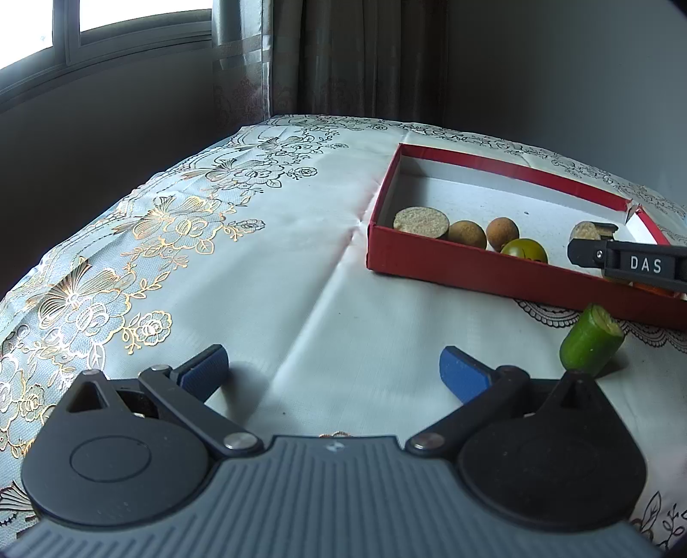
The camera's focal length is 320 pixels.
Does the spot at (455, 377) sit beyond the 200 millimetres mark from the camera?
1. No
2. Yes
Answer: 1
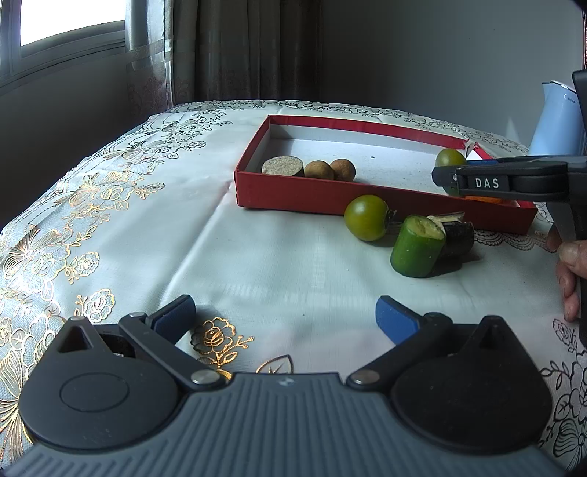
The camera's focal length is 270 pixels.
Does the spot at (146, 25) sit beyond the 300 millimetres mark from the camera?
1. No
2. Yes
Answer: 2
